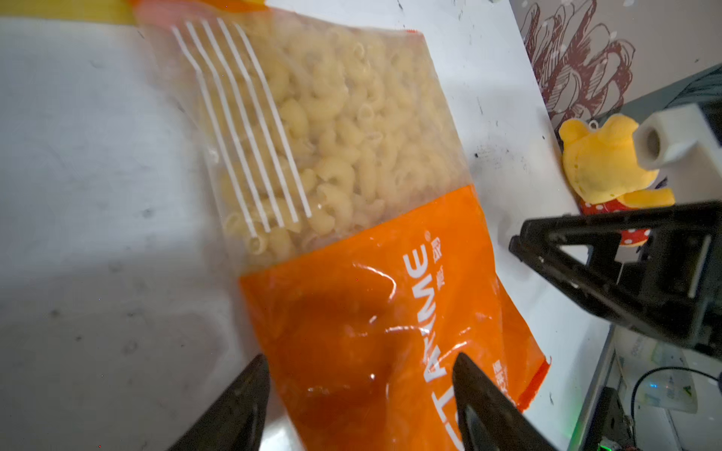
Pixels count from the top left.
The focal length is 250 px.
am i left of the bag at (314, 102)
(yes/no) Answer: No
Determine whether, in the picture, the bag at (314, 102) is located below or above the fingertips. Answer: Above
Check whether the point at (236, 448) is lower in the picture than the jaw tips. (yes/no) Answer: Yes
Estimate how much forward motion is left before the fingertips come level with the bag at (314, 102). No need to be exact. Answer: 6 centimetres
